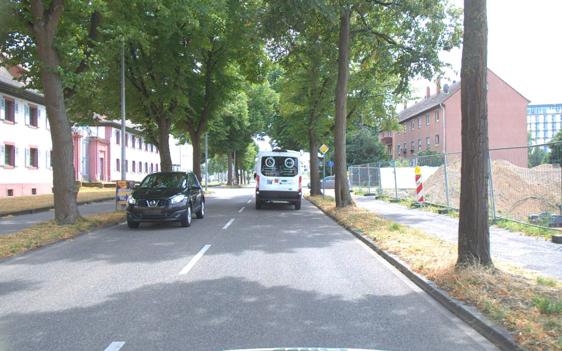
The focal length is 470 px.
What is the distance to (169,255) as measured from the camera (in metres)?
8.86

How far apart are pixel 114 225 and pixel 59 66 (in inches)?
191

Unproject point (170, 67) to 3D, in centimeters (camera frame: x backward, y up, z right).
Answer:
(-2473, 524, -605)

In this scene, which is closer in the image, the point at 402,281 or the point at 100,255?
the point at 402,281

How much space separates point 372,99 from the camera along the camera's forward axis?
2946 cm

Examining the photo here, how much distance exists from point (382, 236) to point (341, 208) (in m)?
8.46

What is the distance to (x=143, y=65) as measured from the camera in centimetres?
2341

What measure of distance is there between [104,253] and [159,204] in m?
4.37

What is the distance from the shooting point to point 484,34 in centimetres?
636

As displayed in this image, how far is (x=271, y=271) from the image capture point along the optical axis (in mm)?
7349

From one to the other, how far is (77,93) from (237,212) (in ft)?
25.6

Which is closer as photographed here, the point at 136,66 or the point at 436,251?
the point at 436,251

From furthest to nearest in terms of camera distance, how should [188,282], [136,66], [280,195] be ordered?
1. [136,66]
2. [280,195]
3. [188,282]

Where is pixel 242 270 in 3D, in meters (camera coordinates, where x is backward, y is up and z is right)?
(-7.57, -1.49, -0.69)

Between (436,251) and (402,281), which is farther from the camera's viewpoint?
(436,251)

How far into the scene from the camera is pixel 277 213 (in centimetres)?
1891

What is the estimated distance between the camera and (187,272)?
734 centimetres

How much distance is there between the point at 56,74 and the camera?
12.0m

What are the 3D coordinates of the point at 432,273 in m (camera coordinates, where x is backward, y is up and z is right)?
(-6.69, -1.36, 2.08)

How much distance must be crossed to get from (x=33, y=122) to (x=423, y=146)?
4473 cm

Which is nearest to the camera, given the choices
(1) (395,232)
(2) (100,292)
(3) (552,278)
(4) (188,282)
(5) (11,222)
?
(3) (552,278)

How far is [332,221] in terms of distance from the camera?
1554 centimetres

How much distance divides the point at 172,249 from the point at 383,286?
15.4ft
